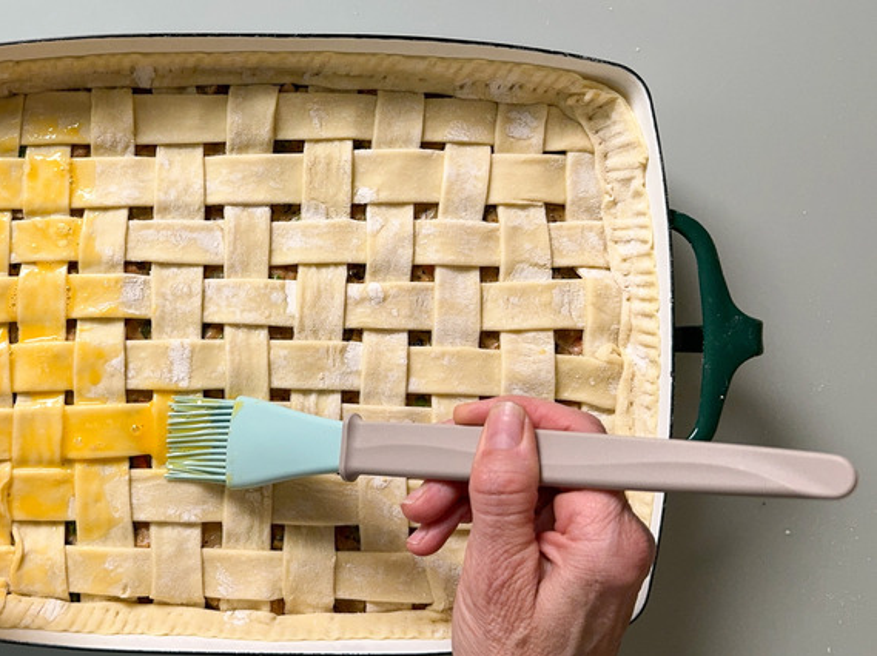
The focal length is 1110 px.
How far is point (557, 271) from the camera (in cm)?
48.3
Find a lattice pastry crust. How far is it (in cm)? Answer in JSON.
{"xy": [250, 301], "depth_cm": 47.1}
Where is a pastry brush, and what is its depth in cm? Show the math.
Position in the image: (453, 447)
Opposite edges: (167, 438), (856, 479)
Apparent span = sqrt((856 - 167)^2 + (479 - 438)^2) = 690 px
True span: about 25.8 cm
Distance from the camera = focal length * true span / apparent span = 1110 * 25.8 / 690 = 41.5 cm
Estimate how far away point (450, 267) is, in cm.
47.4
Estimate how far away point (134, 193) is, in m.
0.475
